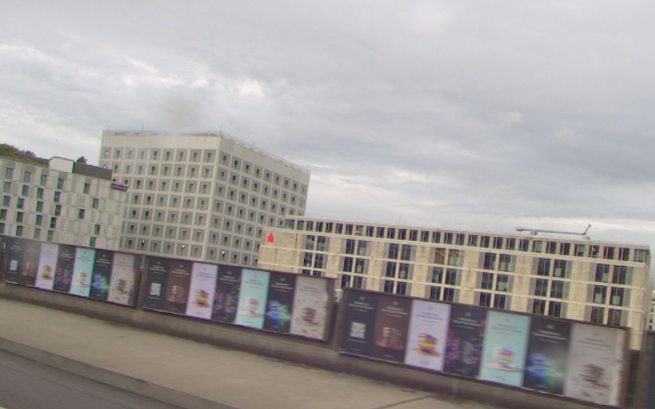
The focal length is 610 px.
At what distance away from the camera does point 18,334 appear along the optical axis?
837 cm

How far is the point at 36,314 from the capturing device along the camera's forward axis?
35.3 feet

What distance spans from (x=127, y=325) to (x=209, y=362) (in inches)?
133

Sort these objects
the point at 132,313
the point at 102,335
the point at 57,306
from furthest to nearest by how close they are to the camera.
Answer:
the point at 57,306, the point at 132,313, the point at 102,335

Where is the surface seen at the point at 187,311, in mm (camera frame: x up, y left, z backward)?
(-1669, 2312, -9974)

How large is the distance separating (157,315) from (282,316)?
2.61 metres

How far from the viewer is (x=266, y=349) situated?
9190 millimetres

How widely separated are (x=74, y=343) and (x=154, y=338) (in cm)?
150

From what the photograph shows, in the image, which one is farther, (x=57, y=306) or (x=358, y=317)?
(x=57, y=306)

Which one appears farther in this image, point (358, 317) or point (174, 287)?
point (174, 287)

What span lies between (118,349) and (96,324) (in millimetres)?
2437

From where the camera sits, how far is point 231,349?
30.9ft

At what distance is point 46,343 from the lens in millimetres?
7919

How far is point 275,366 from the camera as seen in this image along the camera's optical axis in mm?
8298

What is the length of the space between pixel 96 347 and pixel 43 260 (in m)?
4.83

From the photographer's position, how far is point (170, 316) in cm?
1034

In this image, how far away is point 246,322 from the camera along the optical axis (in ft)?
30.9

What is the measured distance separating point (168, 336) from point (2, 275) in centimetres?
486

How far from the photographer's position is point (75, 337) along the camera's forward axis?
869 cm

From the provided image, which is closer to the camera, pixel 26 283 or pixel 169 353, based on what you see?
pixel 169 353

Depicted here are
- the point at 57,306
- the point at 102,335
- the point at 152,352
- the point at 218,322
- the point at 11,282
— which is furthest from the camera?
the point at 11,282

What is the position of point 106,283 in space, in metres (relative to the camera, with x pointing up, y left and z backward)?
(-1.37, 4.00, -11.11)

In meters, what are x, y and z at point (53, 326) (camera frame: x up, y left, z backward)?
(-1.79, 4.19, -9.42)
